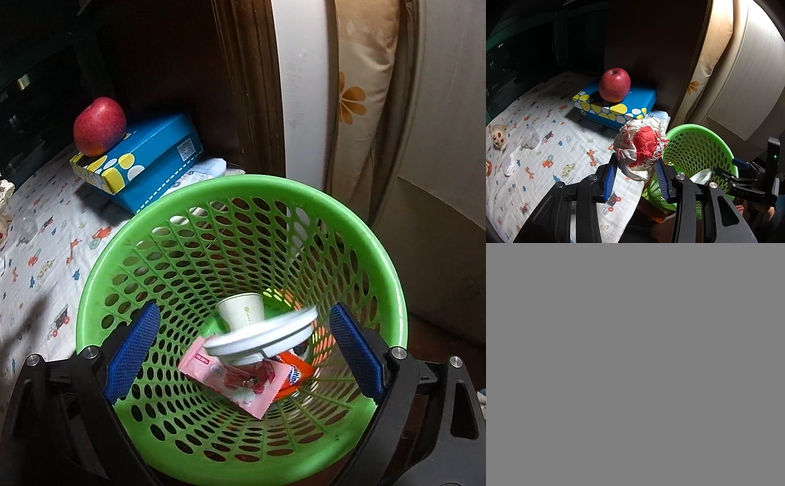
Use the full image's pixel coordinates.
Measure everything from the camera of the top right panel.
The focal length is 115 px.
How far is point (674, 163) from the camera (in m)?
0.46
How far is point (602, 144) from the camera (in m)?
0.31
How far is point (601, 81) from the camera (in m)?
0.26
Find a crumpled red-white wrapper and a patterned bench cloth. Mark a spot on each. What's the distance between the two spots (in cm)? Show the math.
Crumpled red-white wrapper: at (642, 144), depth ≈ 10.0 cm
Patterned bench cloth: at (542, 149), depth ≈ 27.2 cm
Offset in the image plane ≈ 30.5 cm
Depth offset = 27.2 − 10.0 = 17.2 cm
Straight-line distance = √(offset in the image plane² + depth offset²) = √(30.5² + 17.2²) = 35.0 cm
